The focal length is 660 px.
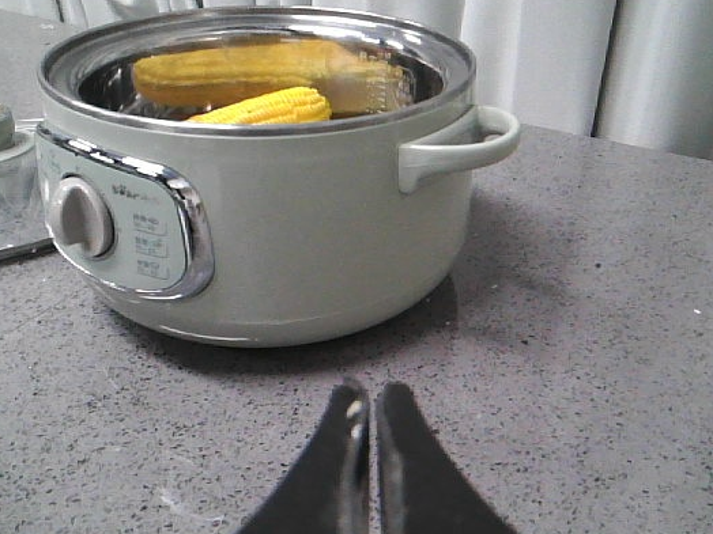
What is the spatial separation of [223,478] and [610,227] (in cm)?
32.9

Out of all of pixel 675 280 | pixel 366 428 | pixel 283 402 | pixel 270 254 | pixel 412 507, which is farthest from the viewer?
pixel 675 280

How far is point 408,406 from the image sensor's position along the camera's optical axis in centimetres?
10.2

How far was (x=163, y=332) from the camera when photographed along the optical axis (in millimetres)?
346

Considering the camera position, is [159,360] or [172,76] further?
[172,76]

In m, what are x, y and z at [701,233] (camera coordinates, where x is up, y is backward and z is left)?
(0.025, -0.477, -0.248)

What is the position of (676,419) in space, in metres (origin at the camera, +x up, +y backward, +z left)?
(-0.074, -0.323, -0.155)

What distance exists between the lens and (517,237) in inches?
18.49

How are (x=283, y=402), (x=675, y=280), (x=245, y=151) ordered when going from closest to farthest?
(x=245, y=151) → (x=283, y=402) → (x=675, y=280)

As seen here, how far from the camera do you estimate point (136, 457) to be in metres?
0.305

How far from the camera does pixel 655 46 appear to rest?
572 millimetres

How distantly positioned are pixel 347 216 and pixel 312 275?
3.3cm

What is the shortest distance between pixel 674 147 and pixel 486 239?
0.879 feet

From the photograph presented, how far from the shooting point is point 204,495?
0.287 m

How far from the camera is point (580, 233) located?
18.74 inches

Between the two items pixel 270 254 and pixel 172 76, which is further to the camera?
pixel 172 76

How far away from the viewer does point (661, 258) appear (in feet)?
1.464

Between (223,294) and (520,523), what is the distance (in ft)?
0.537

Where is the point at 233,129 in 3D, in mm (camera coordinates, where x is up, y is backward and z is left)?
(57, -276, 51)

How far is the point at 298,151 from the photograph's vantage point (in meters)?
0.282

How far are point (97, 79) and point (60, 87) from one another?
61mm

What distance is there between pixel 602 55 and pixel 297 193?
42.9cm

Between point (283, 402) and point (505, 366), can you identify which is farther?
point (505, 366)
